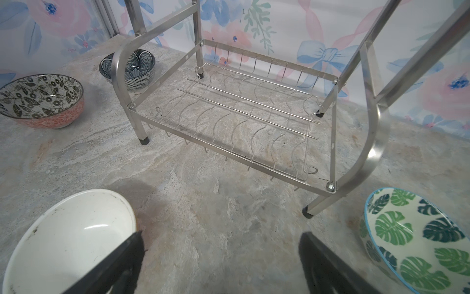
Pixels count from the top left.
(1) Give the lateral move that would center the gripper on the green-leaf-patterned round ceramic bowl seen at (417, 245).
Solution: 27.2 cm to the right
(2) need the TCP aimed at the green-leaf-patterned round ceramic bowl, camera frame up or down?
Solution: Down
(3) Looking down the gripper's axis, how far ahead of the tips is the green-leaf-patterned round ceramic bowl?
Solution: Around 8.2 cm
